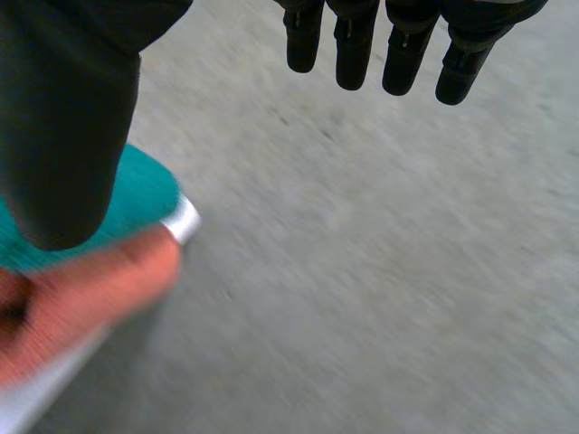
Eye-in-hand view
### how about point (545, 104), is it farther than 100 cm from the camera
no

### How far from the camera would you say point (512, 222) is, in cm?
62.6 cm

### Can you tell how far point (431, 89) is from the camera, in cm?
57.0 cm

### So how far away from us is point (150, 103) in this picture, in cm?
57.5 cm

### What's the spatial distance between point (545, 104) and point (327, 365), in cm?
60.0 cm

### Is point (327, 365) further away from the camera than point (272, 138)?
yes

### is point (459, 205) further away than 30 cm from cam
yes

